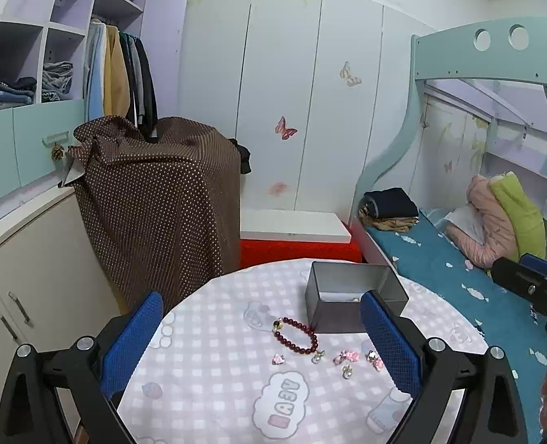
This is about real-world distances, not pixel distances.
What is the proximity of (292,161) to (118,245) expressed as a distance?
102.8cm

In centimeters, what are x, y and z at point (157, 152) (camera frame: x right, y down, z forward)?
(-33.5, -20.3, 64.8)

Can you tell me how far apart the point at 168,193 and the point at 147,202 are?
82 millimetres

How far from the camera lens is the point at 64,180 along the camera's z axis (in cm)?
59.3

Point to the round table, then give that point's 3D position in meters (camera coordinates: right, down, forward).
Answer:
(220, 399), at (-0.057, 0.203, 0.228)

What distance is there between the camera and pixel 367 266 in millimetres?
393

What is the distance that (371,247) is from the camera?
1.264m

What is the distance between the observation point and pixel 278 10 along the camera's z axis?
39.88 inches

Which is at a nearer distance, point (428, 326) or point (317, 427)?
point (317, 427)

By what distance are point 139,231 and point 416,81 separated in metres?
1.661

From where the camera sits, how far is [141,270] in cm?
78.5

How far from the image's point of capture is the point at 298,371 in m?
0.275

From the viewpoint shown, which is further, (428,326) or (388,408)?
(428,326)

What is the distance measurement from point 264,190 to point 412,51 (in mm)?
1336

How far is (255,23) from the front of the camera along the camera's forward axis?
104.4 cm

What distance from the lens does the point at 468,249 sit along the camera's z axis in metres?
1.083

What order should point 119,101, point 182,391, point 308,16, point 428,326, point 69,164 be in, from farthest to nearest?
point 308,16 → point 119,101 → point 69,164 → point 428,326 → point 182,391

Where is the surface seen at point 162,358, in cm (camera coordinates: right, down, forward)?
(-14.0, 17.7, 26.4)
